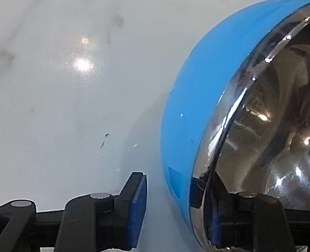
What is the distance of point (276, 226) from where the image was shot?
0.269ft

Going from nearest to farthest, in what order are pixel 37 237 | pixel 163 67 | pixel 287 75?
1. pixel 37 237
2. pixel 287 75
3. pixel 163 67

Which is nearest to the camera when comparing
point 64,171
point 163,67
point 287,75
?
point 287,75

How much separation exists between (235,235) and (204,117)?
35mm

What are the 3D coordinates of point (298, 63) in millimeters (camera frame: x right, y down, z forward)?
(66, -28, 154)

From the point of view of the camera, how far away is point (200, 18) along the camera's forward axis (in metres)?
0.254

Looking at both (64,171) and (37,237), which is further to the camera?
(64,171)

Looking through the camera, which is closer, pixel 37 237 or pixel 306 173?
pixel 37 237

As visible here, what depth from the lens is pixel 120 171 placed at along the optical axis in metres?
0.188

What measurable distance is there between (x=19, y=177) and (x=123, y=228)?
3.66 inches

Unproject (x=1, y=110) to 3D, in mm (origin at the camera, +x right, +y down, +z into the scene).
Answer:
(-82, -7, 181)

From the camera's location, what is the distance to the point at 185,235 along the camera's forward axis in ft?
0.602

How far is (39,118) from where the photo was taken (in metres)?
0.186

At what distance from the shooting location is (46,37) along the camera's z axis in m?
0.208

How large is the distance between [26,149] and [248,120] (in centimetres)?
11.0

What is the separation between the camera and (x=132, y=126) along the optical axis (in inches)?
7.93

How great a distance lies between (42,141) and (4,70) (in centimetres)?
4.8

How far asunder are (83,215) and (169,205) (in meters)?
0.101

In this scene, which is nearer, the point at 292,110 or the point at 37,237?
the point at 37,237

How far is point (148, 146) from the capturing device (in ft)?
0.653

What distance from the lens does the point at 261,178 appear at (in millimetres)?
171

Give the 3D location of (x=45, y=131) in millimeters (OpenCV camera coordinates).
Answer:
(-58, 3, 185)

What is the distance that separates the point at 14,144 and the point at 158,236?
0.087 metres
